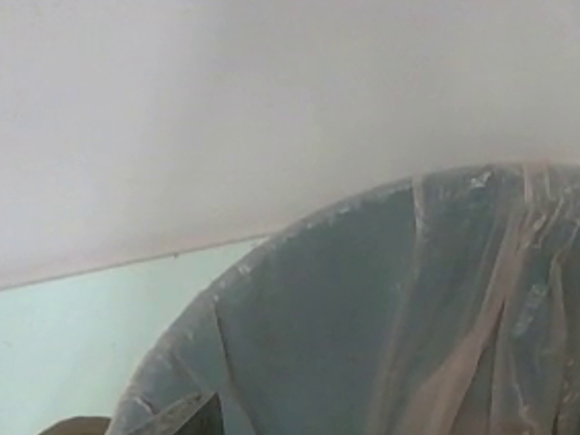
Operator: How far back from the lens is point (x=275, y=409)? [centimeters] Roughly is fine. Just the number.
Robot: 35
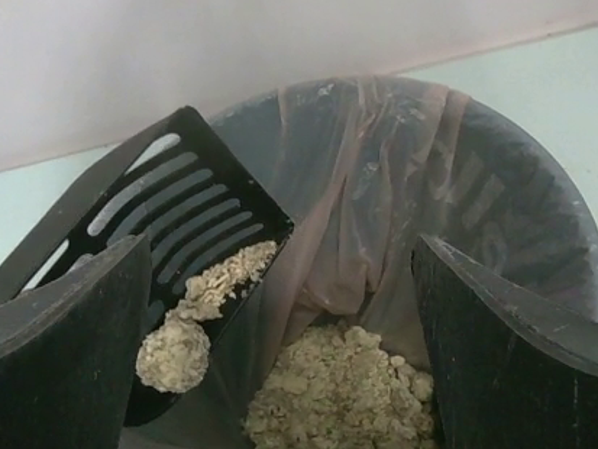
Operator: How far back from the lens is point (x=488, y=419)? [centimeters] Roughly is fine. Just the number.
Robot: 10
